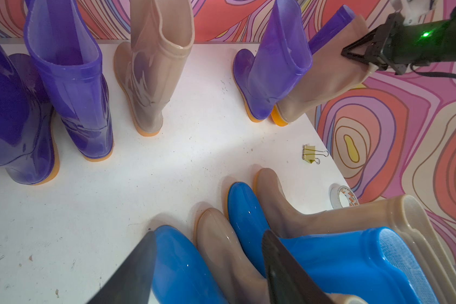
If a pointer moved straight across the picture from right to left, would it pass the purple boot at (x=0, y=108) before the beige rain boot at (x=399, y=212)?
No
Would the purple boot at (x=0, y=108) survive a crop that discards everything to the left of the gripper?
No
